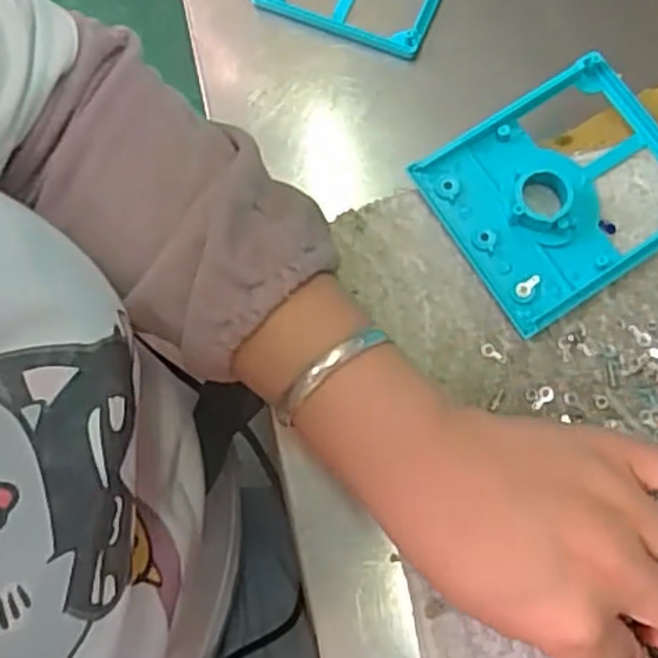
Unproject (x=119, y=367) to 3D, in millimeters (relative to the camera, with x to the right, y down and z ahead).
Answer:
(-67, 11, 265)

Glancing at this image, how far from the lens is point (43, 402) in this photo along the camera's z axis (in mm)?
240

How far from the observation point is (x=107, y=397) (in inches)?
10.13

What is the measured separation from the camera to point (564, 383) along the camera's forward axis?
1.152ft

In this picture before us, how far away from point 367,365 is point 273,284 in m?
0.047

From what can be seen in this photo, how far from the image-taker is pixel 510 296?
35.5 cm

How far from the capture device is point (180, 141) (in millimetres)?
303

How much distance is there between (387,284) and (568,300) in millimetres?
82

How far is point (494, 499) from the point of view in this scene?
281 millimetres

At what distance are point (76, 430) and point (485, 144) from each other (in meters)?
0.226

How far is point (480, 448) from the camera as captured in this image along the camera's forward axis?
0.289 metres

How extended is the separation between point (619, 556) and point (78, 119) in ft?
0.825

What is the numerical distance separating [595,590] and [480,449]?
0.191 ft

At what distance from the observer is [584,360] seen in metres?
0.353

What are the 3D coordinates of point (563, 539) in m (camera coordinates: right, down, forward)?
(0.081, 0.070, 0.274)

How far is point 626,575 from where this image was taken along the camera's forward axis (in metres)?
0.271

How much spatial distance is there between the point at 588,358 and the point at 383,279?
0.099 meters

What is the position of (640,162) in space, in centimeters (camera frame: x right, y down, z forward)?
(15.2, -8.1, 36.4)
